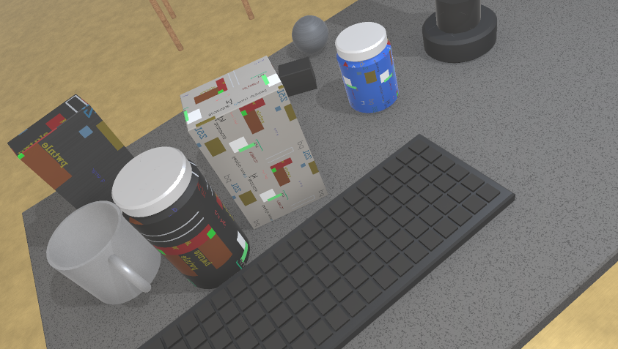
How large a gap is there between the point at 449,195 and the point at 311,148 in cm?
19.2

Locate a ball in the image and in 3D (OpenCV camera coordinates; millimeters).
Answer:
[310, 34], at (2, -207, 663)

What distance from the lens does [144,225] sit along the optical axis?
0.382 m

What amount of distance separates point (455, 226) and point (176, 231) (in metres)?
0.256

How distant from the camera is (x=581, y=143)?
46.3cm

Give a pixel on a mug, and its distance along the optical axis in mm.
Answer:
(101, 268), 451 mm

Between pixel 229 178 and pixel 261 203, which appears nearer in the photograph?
pixel 229 178

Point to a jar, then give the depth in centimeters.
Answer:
[181,216], 38.6 centimeters

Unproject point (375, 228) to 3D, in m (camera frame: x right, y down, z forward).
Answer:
(0.067, 0.054, 0.450)

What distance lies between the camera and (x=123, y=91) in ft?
6.890

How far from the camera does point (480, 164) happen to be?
481 millimetres

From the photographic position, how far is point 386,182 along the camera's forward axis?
479 mm

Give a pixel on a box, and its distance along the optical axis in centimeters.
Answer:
(73, 152), 47.0 centimeters

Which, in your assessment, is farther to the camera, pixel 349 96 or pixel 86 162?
pixel 349 96

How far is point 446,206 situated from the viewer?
439 mm

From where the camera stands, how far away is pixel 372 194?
475 millimetres

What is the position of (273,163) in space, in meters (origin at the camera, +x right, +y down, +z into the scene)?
(-0.036, -0.011, 0.453)

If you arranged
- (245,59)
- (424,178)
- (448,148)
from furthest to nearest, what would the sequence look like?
(245,59) > (448,148) > (424,178)

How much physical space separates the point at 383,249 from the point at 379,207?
5.2 centimetres

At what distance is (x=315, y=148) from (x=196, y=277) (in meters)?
0.216

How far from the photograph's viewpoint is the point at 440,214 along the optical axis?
439 mm
